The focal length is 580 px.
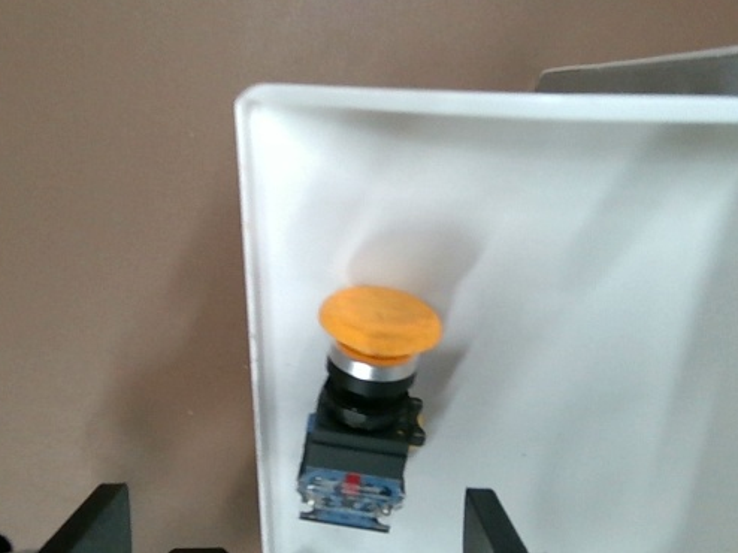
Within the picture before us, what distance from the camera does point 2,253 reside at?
412 millimetres

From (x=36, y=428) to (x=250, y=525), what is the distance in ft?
0.65

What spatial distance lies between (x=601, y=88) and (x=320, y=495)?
20.9cm

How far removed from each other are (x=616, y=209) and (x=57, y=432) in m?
0.47

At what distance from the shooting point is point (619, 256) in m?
0.17

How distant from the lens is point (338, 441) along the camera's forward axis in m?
0.18

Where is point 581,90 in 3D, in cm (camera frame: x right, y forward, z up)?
(10.4, 28.9, 9.1)

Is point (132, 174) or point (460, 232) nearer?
point (460, 232)

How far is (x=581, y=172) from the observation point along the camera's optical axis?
15.7 centimetres

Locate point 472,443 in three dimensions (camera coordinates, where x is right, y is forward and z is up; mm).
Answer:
(36, 202, -58)

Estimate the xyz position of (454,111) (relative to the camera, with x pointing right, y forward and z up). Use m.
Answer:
(0.020, 0.135, 0.038)

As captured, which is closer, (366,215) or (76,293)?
(366,215)

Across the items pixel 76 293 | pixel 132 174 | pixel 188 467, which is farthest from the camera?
pixel 188 467

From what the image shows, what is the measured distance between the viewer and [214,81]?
0.38 meters

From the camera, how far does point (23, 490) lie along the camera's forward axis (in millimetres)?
482

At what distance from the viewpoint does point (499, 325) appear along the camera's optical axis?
7.14 inches

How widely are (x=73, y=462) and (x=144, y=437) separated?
70 millimetres

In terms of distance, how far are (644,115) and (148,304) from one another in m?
0.38

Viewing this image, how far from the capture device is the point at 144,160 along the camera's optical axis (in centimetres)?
39.1

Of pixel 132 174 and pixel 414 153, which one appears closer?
pixel 414 153

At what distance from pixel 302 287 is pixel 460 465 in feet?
0.29

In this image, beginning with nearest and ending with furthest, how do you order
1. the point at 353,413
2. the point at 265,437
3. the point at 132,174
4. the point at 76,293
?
1. the point at 353,413
2. the point at 265,437
3. the point at 132,174
4. the point at 76,293

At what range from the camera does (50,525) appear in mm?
495
